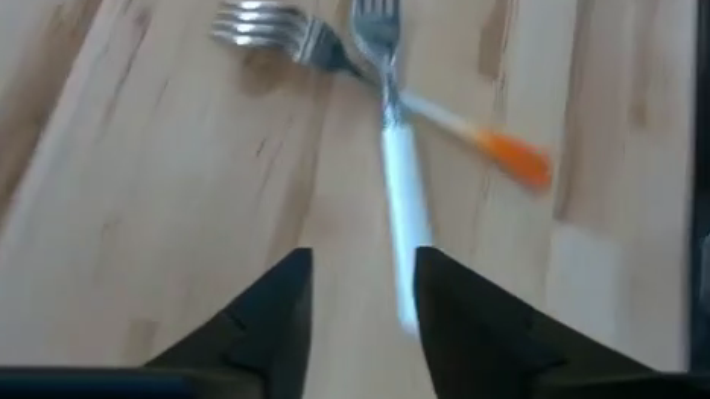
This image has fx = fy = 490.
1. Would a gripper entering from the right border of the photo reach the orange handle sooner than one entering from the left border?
yes
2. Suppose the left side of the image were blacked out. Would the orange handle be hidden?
no
